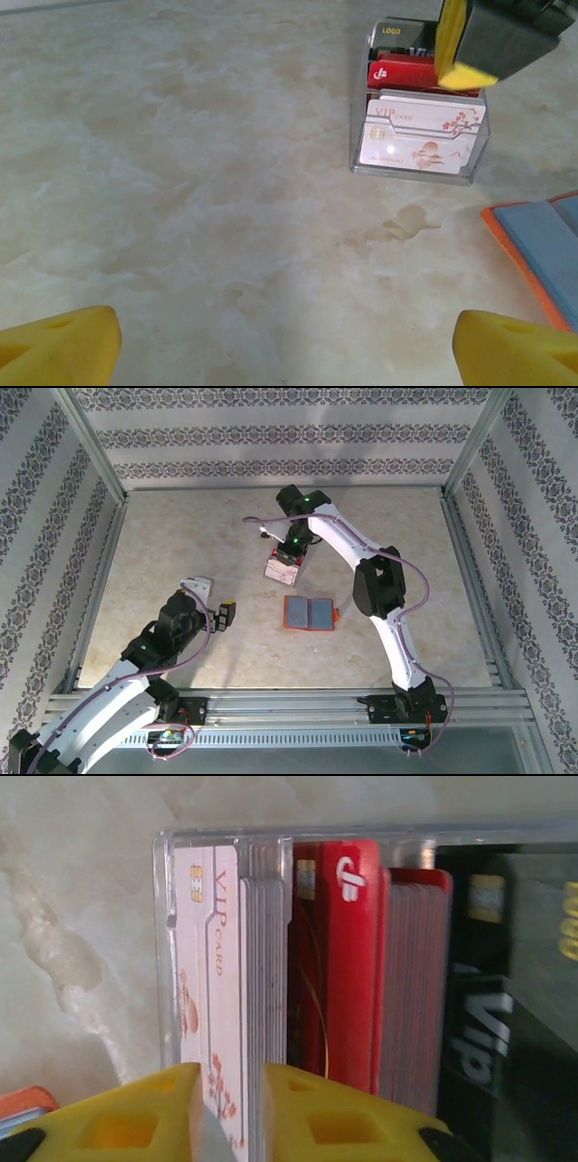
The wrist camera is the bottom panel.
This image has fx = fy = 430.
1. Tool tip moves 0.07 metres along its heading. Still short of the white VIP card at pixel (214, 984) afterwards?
no
